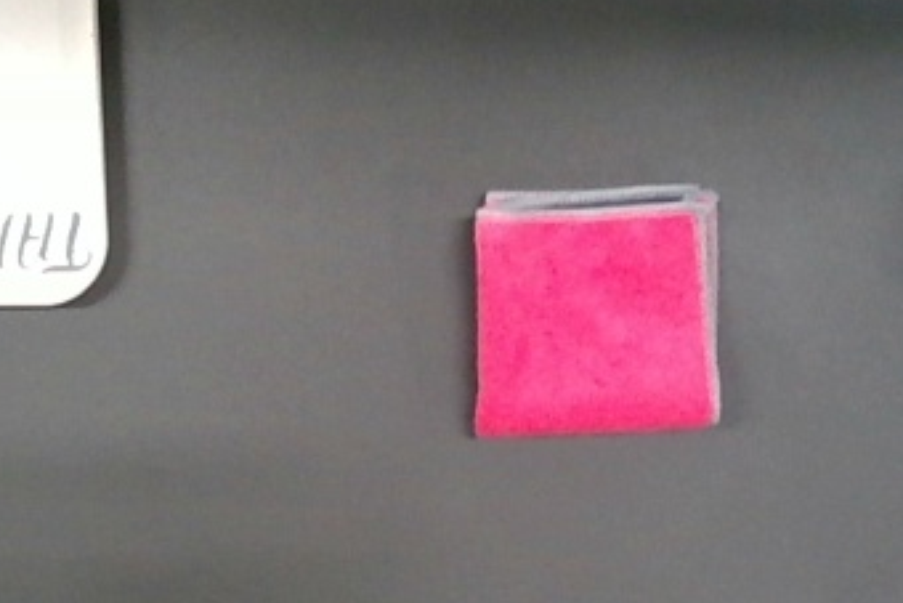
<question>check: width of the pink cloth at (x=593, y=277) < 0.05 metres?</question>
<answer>no</answer>
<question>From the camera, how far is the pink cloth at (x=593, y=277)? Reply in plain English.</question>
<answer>About 0.505 metres.</answer>
